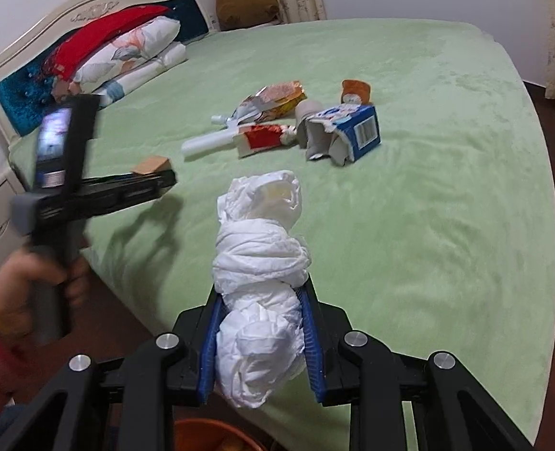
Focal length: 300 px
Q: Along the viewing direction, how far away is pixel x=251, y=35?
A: roughly 148.6 centimeters
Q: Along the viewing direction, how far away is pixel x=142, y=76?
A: roughly 118.4 centimeters
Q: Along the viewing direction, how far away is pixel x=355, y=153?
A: roughly 32.0 centimeters
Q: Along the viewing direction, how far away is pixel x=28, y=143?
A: roughly 104.0 centimeters
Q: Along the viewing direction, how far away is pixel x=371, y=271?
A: roughly 21.9 centimeters
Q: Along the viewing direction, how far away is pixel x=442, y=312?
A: roughly 18.3 centimeters
